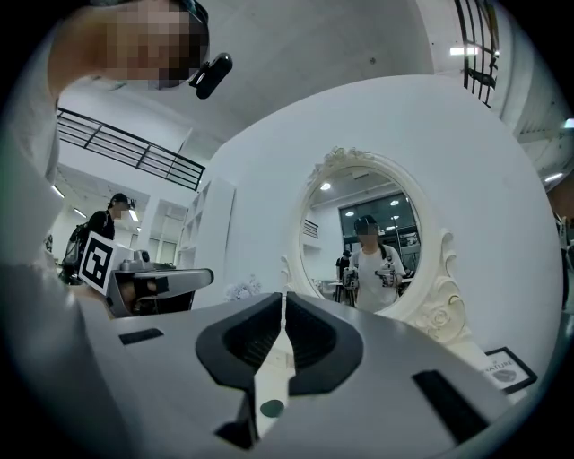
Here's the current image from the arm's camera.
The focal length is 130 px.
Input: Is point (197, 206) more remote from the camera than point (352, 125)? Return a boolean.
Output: true
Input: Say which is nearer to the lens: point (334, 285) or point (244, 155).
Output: point (334, 285)
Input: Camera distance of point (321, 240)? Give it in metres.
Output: 0.580 m
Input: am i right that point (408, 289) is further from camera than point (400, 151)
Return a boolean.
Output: false
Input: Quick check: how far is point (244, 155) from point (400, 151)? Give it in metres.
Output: 1.418 m
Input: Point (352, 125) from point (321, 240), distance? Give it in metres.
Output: 0.607 m
